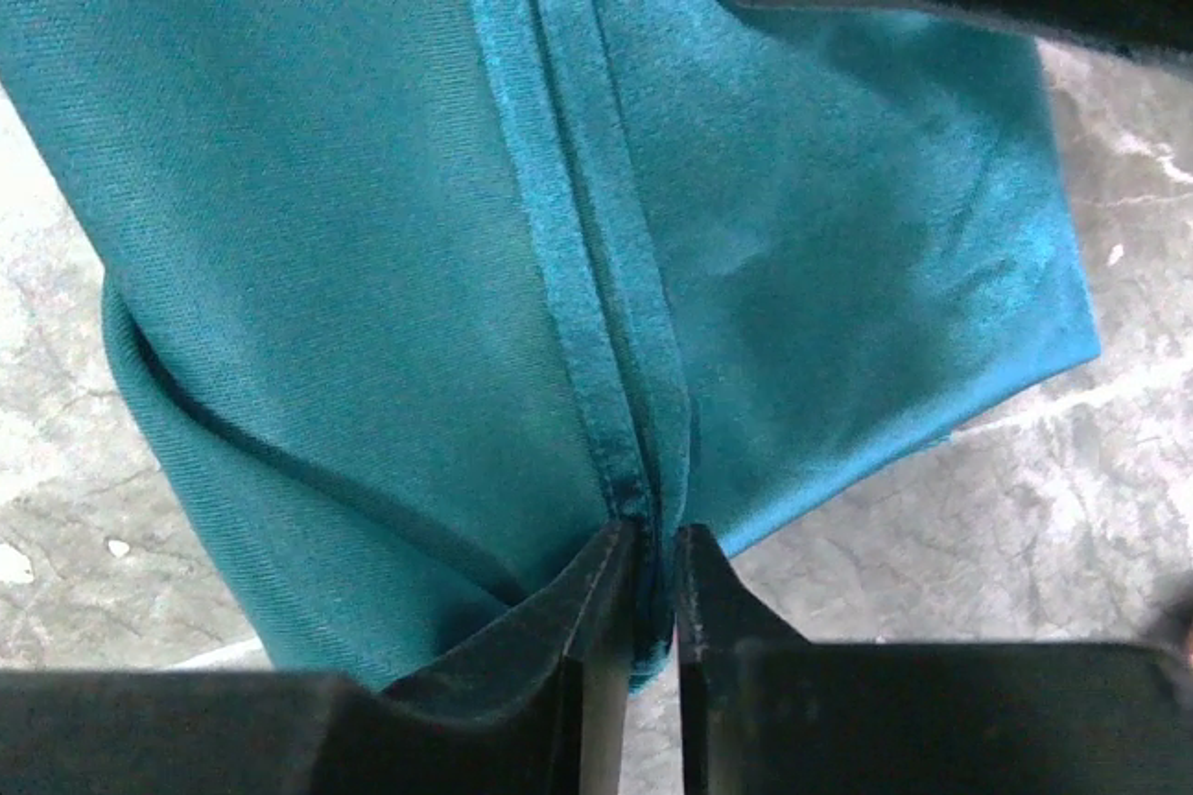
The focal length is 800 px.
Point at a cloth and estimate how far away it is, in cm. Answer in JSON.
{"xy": [566, 266], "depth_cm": 13.5}
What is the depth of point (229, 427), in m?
0.119
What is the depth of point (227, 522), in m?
0.120
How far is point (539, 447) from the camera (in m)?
0.140
